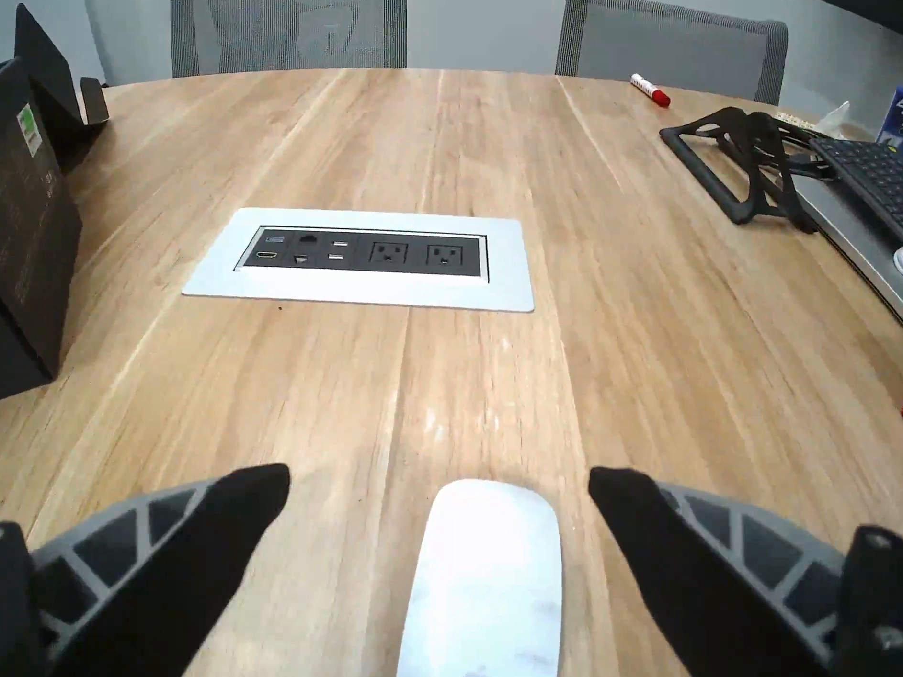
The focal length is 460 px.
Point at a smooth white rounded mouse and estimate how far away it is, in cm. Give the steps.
Position in the image: (482, 625)
Endpoints: (407, 611), (561, 637)
Apparent size = sqrt((561 - 407)**2 + (637 - 611)**2) = 156 px
Actual size ~ 5.7 cm
Depth = focal length * actual size / apparent size = 460 * 5.7 / 156 = 16.8 cm
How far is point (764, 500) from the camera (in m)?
0.21
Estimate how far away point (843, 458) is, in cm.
23.1
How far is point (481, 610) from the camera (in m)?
0.17
